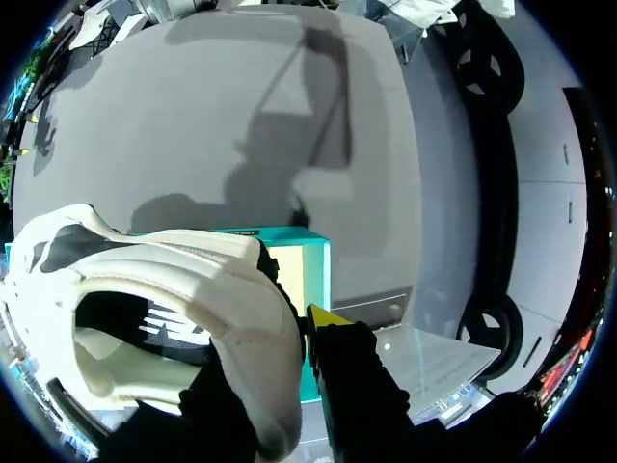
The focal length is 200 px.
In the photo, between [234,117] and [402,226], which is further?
[402,226]

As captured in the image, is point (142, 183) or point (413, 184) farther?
point (413, 184)

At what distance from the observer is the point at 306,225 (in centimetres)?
37.3

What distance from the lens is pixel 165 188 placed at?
1.038ft

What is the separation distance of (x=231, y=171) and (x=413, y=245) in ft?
1.365

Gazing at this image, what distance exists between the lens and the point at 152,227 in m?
0.318

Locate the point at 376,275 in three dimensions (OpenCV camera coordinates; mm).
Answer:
(161, 96, 415)

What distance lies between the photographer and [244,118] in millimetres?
328

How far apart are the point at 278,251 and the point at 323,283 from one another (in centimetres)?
13.8

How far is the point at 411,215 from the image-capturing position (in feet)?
1.357

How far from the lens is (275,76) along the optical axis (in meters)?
0.325

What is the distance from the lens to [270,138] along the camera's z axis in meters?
0.342

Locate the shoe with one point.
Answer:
[165, 309]

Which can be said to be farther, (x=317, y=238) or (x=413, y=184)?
(x=413, y=184)

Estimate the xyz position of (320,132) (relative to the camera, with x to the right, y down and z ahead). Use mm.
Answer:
(35, -188, 357)

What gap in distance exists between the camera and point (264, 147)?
0.342m

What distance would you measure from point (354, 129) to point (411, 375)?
444 millimetres

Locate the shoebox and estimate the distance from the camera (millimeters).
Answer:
(289, 266), 370 millimeters

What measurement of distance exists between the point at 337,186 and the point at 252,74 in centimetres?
29.4
